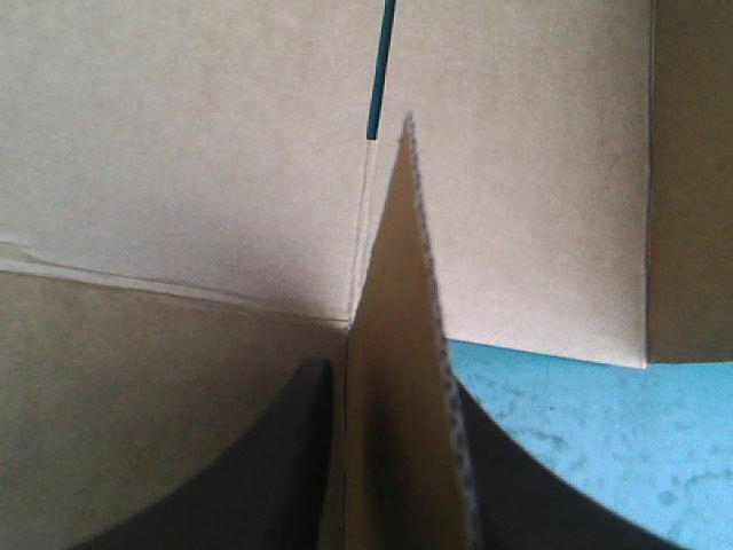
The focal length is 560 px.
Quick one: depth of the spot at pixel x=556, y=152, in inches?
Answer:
8.1 in
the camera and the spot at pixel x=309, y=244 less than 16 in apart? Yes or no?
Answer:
yes
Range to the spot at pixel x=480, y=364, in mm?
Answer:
183 mm
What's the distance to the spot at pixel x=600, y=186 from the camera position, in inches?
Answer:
8.2 in
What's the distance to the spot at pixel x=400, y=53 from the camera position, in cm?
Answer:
19.3 cm
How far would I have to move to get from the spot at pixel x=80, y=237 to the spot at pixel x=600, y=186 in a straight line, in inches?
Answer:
6.8 in
